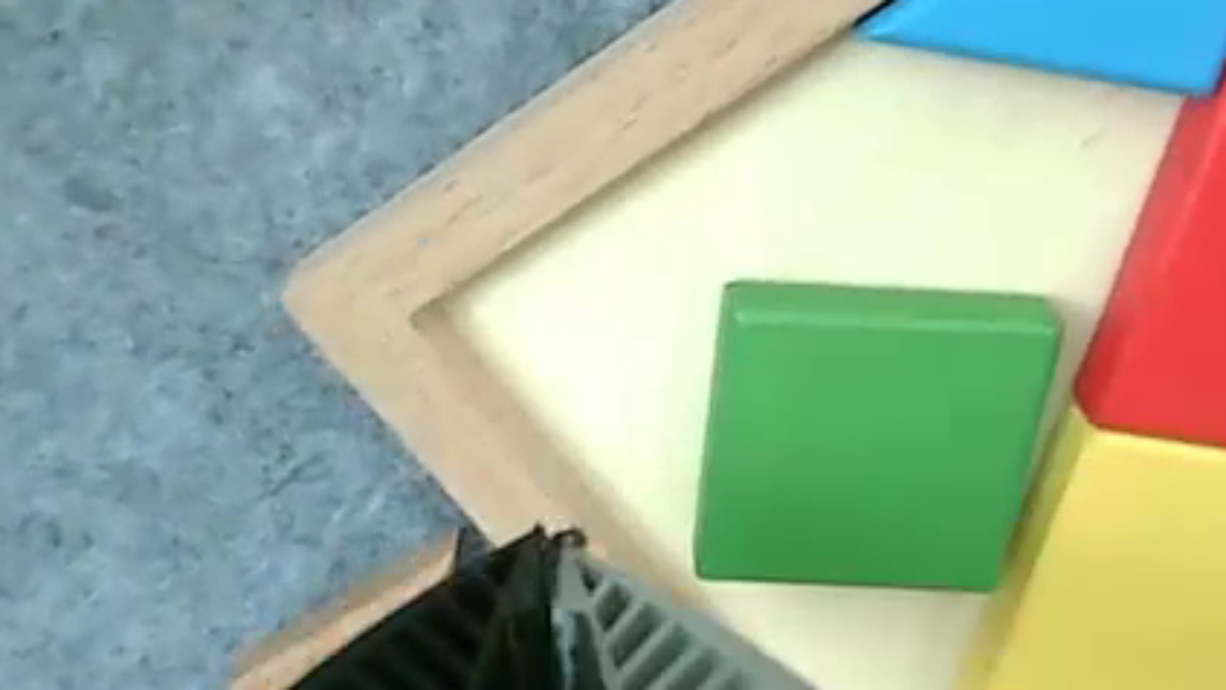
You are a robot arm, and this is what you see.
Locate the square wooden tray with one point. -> [656, 59]
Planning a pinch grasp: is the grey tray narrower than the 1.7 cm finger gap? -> not found
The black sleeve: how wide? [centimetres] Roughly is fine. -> black sleeve not visible
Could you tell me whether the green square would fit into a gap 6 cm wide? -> yes
